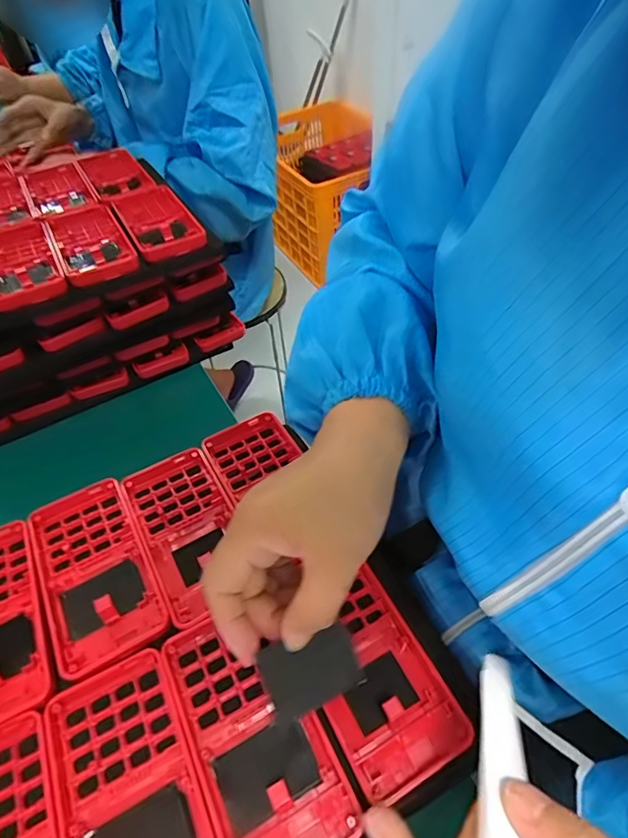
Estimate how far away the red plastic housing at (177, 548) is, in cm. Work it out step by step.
Edge pixels: (152, 465), (207, 617)
Physical size ≈ 10.9 cm
Size in the image = √((207 - 152)² + (617 - 465)²) = 162 px
Focal length ≈ 470 px
Distance = focal length · physical size / size in the image = 470 · 10.9 / 162 = 31.6 cm
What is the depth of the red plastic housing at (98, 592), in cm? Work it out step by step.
Edge pixels: (61, 498), (116, 662)
Physical size ≈ 11.0 cm
Size in the image = √((116 - 61)² + (662 - 498)²) = 173 px
Distance = focal length · physical size / size in the image = 470 · 11.0 / 173 = 29.9 cm
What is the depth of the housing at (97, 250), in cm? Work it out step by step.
Edge pixels: (78, 209), (108, 281)
Physical size ≈ 7.3 cm
Size in the image = √((108 - 78)² + (281 - 209)²) = 78 px
Distance = focal length · physical size / size in the image = 470 · 7.3 / 78 = 44.0 cm
